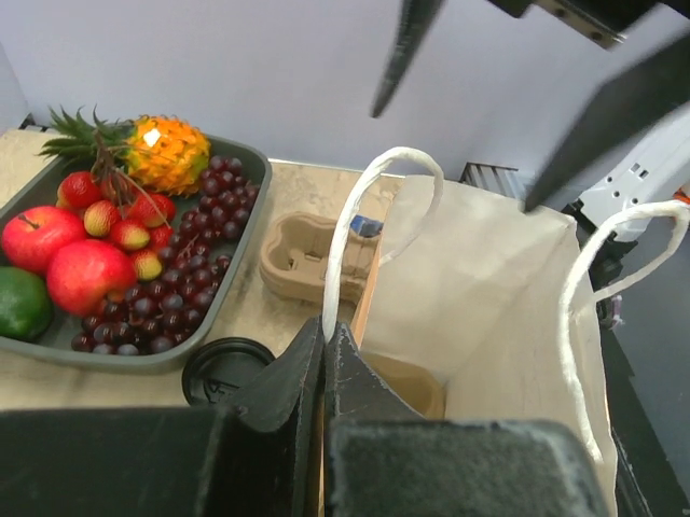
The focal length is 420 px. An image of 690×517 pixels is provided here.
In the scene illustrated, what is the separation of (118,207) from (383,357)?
0.349 m

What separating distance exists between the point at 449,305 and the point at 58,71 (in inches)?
26.47

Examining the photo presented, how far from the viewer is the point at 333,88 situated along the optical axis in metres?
0.651

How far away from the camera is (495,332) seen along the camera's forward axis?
0.342 m

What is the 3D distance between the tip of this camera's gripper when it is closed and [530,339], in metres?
0.182

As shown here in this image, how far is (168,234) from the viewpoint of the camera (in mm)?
497

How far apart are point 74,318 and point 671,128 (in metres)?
0.612

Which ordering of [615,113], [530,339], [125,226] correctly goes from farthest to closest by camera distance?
[125,226], [530,339], [615,113]

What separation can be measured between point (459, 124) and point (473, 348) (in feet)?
1.489

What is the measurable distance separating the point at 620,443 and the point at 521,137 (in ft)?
1.625

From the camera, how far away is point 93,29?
582 millimetres

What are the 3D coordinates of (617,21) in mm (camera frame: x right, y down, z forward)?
(121, -110, 190)

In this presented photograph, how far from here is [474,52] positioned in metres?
0.613

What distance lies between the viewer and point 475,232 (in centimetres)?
29.2

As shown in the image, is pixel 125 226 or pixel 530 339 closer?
pixel 530 339

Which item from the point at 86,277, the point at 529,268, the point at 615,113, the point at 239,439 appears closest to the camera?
the point at 239,439

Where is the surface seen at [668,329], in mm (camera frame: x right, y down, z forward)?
(436, 93, 572)

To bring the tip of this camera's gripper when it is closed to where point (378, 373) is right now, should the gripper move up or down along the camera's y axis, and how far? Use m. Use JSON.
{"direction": "down", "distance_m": 0.085}

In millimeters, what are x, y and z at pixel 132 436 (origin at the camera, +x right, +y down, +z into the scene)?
(-17, 13, 32)

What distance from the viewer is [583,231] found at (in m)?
0.464

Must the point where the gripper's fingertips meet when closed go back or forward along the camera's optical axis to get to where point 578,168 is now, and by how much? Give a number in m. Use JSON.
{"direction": "forward", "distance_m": 0.033}

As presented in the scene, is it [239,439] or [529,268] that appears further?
[529,268]

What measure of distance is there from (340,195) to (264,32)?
253 mm

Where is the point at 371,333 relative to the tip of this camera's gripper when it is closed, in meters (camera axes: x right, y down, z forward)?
(0.027, 0.044, 0.254)

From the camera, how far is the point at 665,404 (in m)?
0.490

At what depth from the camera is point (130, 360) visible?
36.1cm

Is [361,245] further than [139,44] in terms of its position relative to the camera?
No
